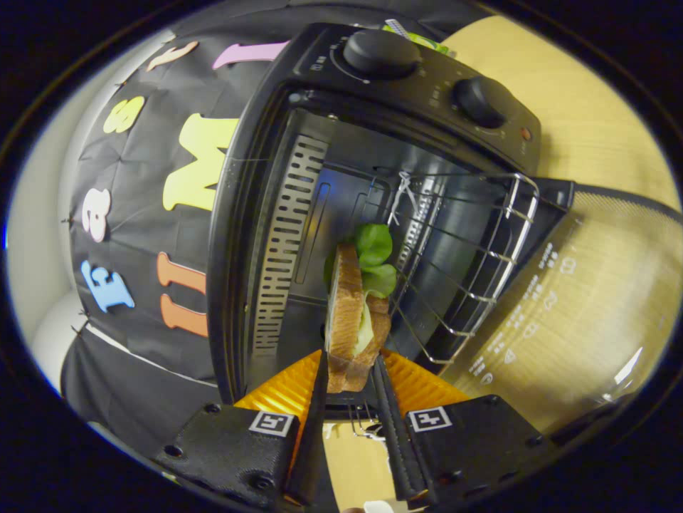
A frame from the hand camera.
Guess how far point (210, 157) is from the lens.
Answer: Depth: 0.553 m.
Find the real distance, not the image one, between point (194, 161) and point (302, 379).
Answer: Estimated: 0.753 m.
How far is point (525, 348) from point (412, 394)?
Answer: Estimated: 0.102 m.
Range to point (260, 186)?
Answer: I'd estimate 0.100 m.
